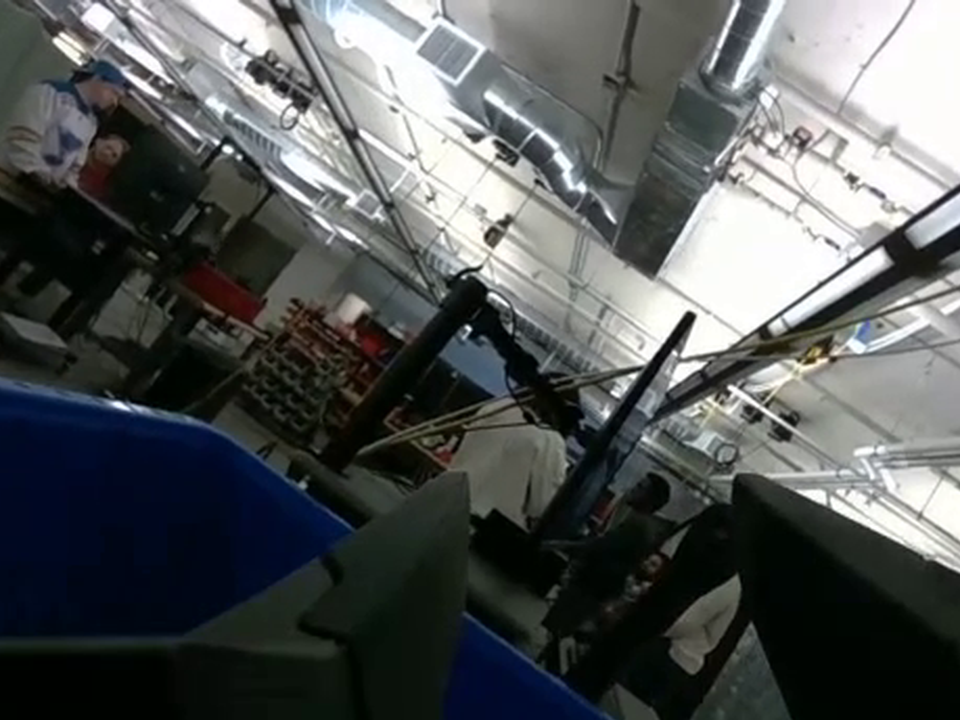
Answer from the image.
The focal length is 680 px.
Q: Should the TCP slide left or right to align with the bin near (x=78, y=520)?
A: Left
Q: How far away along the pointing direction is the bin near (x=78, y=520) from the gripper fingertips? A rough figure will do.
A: 27 cm
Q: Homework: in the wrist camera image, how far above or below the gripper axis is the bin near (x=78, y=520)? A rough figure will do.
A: Down: 17 cm
